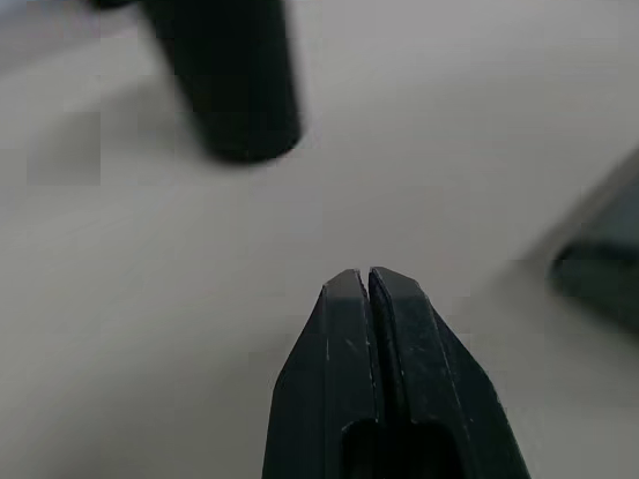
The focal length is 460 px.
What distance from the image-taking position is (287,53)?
0.703 feet

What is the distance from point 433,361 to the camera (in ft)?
0.213

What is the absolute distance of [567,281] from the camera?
6.30 inches

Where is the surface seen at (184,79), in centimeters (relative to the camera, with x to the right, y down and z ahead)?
(-5.9, -7.0, 20.0)

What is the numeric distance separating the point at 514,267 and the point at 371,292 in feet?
0.353

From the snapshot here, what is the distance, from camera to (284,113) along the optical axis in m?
0.229

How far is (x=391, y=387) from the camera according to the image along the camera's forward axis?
64 millimetres

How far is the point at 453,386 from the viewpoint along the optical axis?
0.203 feet

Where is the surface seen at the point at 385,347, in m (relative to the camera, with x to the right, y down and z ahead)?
(0.010, 0.016, 0.069)

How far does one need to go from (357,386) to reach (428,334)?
0.048 ft

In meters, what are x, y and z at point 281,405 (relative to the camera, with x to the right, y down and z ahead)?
(-0.005, 0.023, 0.062)

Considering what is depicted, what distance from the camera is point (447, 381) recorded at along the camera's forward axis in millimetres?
62

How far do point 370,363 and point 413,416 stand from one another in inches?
0.40

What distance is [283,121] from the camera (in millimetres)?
230

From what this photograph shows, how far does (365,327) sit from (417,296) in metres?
0.011

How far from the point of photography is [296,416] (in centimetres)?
6.0

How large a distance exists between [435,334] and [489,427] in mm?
15
